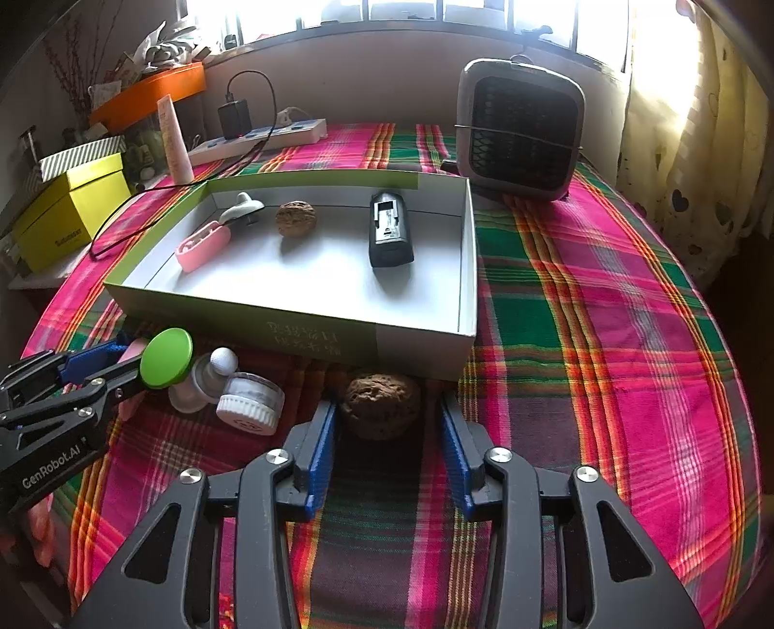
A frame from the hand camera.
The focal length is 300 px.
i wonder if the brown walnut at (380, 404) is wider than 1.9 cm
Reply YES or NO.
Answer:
YES
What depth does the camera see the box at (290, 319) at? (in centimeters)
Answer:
about 11.8 cm
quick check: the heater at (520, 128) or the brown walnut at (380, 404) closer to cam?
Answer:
the brown walnut
